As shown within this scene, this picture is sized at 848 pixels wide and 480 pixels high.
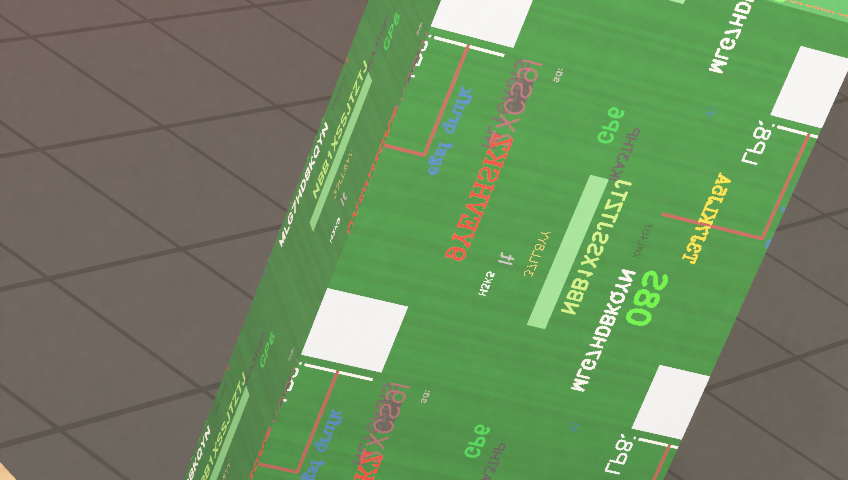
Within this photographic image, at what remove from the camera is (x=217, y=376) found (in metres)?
0.866

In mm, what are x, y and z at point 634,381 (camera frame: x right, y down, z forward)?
(45, 30, 743)

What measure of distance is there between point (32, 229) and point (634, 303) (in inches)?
8.75

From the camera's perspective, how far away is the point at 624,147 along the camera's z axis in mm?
715

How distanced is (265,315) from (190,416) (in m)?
0.097

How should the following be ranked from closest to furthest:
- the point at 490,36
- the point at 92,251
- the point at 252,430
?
the point at 490,36 → the point at 252,430 → the point at 92,251

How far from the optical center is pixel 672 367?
743mm

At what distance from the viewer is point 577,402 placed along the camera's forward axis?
742 millimetres

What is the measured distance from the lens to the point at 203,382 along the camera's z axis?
86.0 cm

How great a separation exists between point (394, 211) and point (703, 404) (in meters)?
0.262

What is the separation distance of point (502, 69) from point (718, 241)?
64mm

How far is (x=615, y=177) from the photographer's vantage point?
71.8 centimetres

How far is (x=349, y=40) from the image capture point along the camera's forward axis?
1.103m

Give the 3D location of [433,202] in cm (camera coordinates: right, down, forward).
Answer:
(0.2, -0.8, 71.2)

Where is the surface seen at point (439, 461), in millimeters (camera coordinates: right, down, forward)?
(3, 47, 742)

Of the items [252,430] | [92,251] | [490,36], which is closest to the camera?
[490,36]

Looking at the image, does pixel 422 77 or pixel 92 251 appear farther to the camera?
pixel 92 251

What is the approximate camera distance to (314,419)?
2.398ft

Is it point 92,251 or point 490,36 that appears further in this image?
point 92,251

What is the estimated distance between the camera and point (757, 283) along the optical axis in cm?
104.6

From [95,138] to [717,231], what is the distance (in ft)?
0.927

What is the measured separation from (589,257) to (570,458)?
4.9cm
